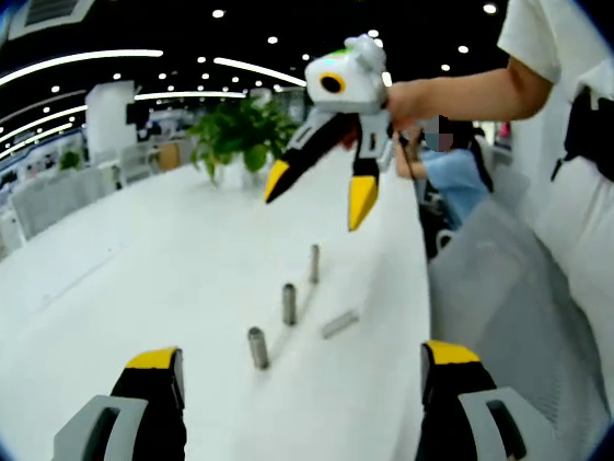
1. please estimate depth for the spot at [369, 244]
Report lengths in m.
I'd say 0.436 m.
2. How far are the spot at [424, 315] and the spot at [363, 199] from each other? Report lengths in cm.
About 18.9 cm apart.
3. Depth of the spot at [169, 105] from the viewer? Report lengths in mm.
4538 mm or so.
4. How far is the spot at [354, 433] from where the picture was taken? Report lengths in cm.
About 14.2 cm.
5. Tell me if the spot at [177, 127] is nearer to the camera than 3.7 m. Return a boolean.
false
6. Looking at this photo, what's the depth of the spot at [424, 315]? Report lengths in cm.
I'd estimate 27.0 cm.
